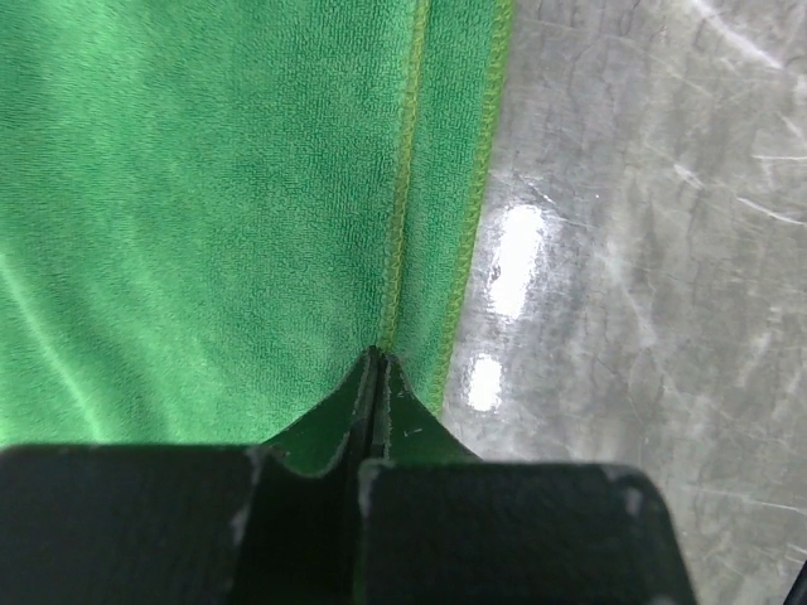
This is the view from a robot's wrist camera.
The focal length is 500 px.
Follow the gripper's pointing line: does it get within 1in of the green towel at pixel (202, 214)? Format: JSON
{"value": false}
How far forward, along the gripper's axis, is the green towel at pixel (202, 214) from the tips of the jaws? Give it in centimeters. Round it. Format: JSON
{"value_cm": 4}
